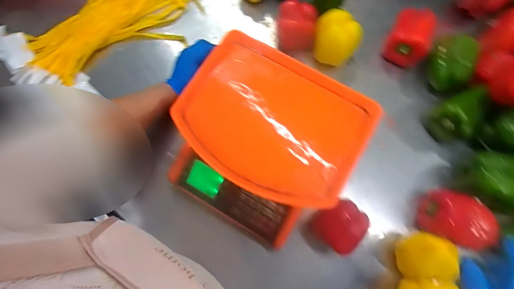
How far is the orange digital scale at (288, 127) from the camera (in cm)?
49.4
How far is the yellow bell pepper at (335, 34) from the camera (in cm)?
58.8
